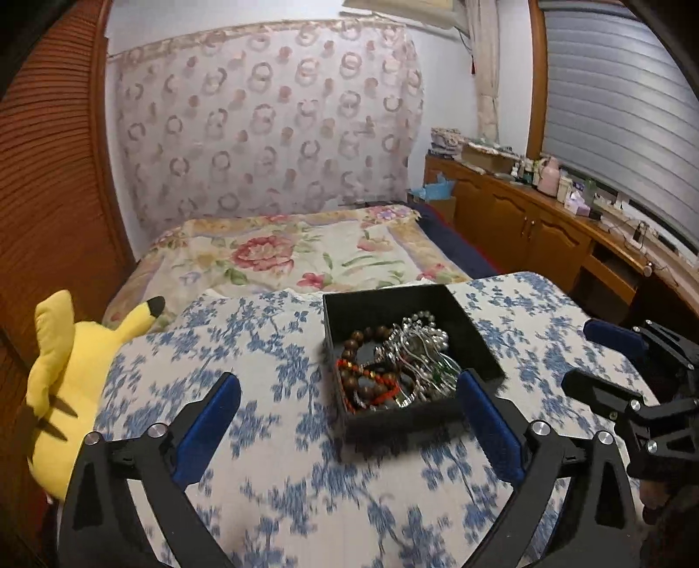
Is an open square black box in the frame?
Yep.

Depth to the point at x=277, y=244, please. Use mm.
1070 mm.

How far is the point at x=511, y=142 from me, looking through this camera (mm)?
1507 mm.

